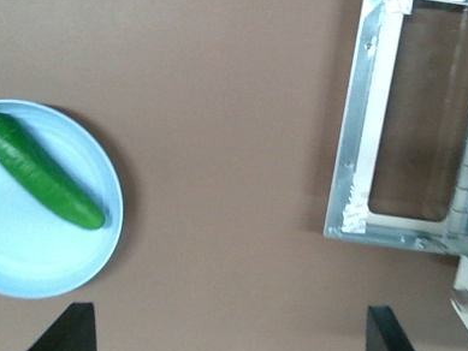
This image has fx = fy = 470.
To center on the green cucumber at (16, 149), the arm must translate left.
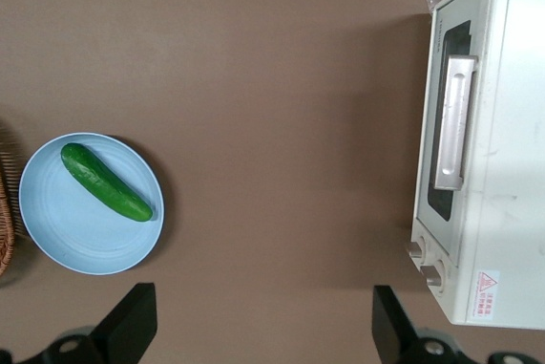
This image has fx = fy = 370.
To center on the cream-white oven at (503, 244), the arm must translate right.
